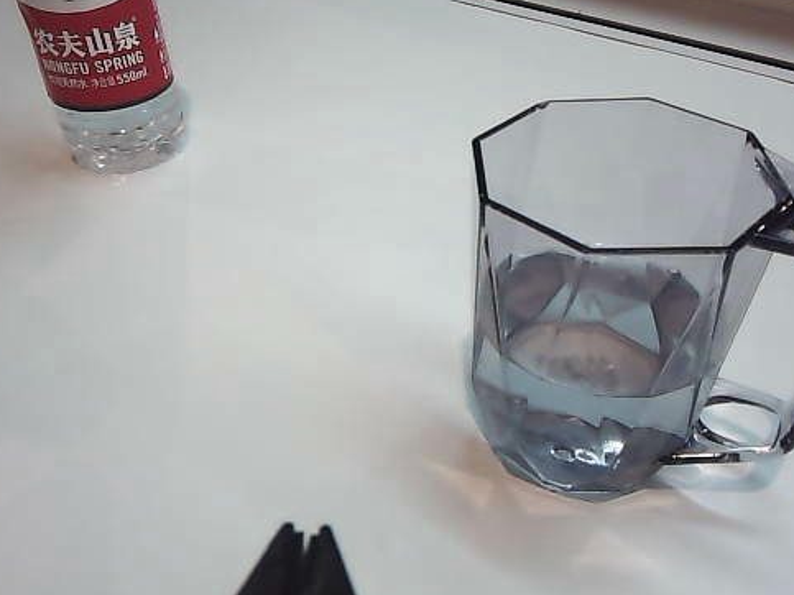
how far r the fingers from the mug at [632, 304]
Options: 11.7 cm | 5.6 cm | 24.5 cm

11.7 cm

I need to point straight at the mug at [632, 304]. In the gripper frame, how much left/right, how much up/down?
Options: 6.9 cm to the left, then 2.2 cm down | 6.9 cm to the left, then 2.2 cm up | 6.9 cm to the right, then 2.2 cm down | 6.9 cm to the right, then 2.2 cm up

6.9 cm to the right, then 2.2 cm down

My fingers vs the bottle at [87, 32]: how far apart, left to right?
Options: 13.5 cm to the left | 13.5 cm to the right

13.5 cm to the left

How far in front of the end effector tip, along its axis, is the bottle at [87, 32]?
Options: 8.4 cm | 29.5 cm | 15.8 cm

29.5 cm

